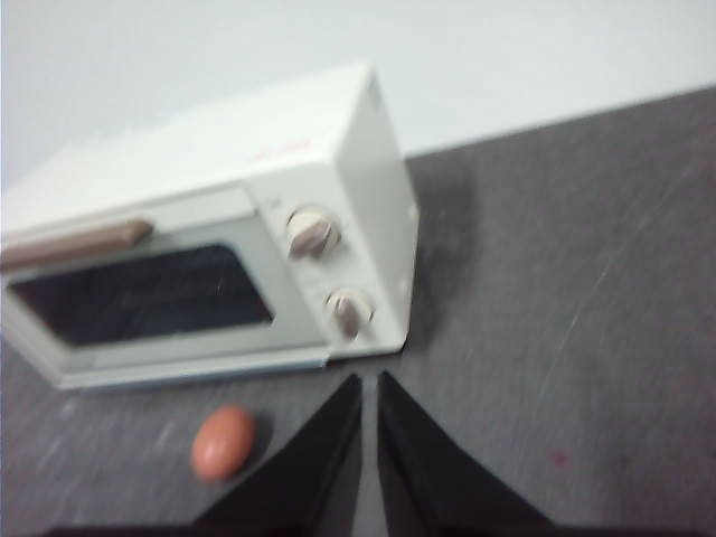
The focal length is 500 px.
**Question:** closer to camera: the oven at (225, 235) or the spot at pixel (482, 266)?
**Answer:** the oven at (225, 235)

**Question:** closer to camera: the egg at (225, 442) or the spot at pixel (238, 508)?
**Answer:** the spot at pixel (238, 508)

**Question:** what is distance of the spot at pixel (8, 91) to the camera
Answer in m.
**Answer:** 0.780 meters

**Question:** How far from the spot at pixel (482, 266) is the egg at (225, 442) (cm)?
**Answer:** 28.5 centimeters

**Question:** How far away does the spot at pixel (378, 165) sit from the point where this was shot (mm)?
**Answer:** 417 millimeters

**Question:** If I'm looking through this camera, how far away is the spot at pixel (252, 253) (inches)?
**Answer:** 14.4 inches

